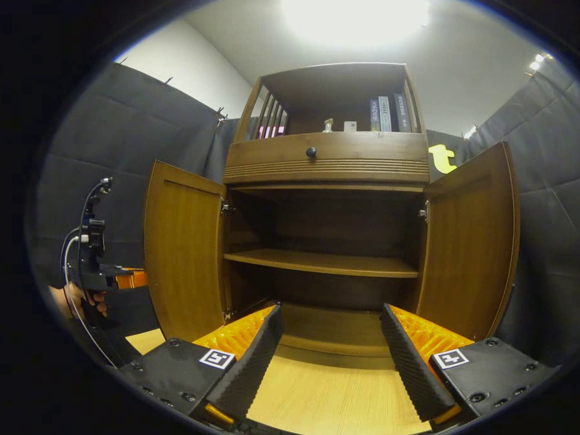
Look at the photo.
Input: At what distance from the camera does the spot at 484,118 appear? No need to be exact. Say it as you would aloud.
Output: eight hundred thirty millimetres
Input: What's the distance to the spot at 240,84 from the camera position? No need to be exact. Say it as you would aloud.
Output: one thousand seven hundred seventy-eight millimetres
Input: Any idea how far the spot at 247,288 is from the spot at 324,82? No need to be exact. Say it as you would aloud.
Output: nine hundred forty-six millimetres
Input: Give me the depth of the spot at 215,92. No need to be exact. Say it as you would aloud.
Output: one thousand four hundred eighty-nine millimetres
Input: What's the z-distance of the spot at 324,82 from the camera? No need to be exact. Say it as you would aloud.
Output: six hundred forty-two millimetres
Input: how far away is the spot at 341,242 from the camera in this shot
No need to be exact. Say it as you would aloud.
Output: seven hundred sixty-seven millimetres
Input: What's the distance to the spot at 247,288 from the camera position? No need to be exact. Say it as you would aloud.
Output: six hundred seventy millimetres
